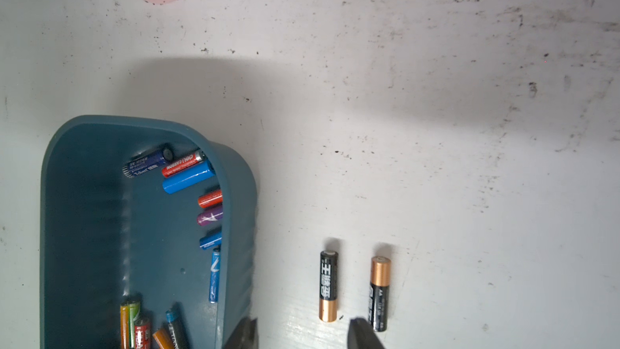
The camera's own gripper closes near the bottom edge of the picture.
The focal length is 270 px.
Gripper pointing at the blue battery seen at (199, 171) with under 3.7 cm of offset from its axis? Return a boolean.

false

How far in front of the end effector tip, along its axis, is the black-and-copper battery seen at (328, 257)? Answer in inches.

3.6 in

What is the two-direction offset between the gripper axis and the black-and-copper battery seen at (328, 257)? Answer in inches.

right: 0.9 in, then down: 1.9 in

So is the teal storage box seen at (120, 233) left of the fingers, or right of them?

left

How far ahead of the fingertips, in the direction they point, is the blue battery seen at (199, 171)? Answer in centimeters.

13.9 cm

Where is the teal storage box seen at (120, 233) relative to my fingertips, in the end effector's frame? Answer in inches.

left: 6.8 in, then down: 2.7 in, then forward: 5.8 in

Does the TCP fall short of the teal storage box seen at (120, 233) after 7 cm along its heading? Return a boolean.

true

